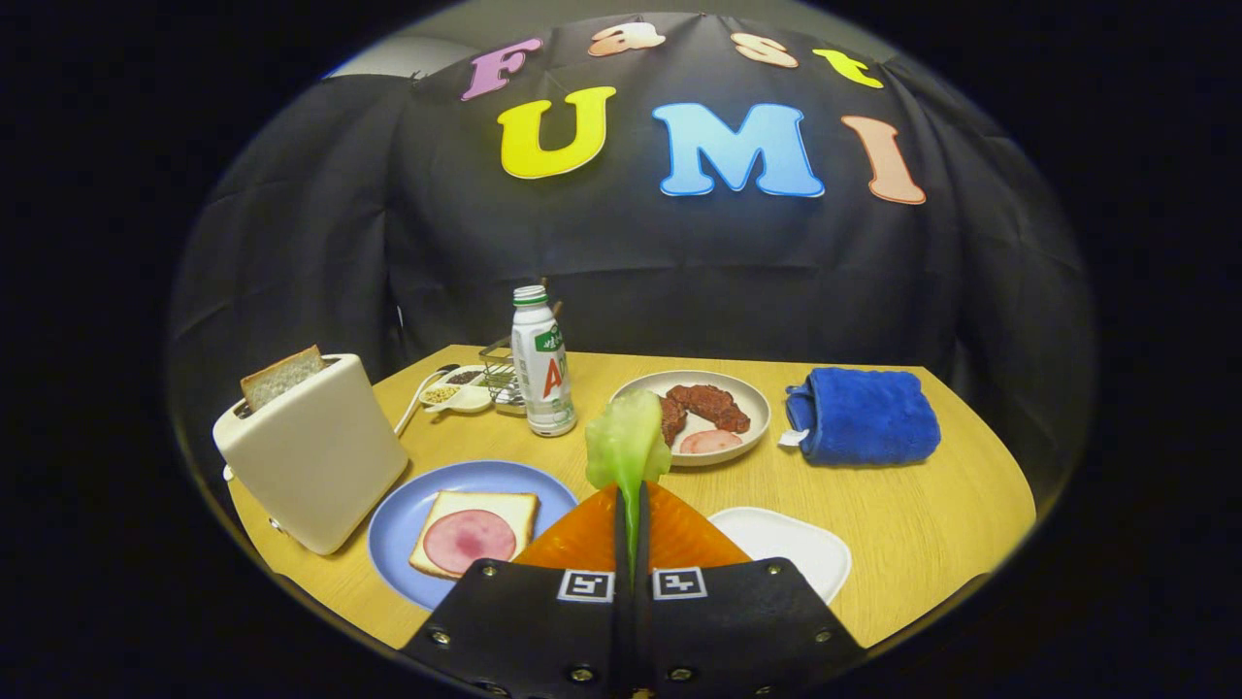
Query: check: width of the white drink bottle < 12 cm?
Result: yes
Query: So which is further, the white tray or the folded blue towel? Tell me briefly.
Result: The folded blue towel is further.
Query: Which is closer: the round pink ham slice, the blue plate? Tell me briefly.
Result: The round pink ham slice is in front.
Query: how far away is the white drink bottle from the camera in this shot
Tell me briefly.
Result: Approximately 36.5 cm.
